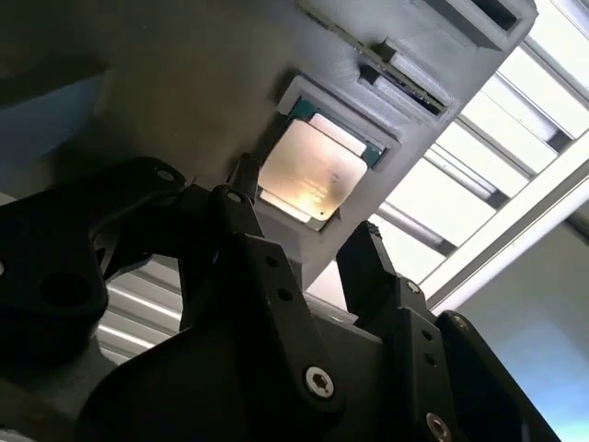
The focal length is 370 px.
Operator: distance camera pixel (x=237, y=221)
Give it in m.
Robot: 0.104 meters
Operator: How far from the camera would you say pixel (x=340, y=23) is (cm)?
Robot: 14.9 centimeters
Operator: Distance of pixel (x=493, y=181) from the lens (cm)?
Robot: 19.6 centimeters
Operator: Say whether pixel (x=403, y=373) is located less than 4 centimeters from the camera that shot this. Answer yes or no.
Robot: No
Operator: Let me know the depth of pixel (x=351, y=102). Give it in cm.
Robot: 16.6 centimeters
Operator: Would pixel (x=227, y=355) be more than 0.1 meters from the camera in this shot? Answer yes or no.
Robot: No
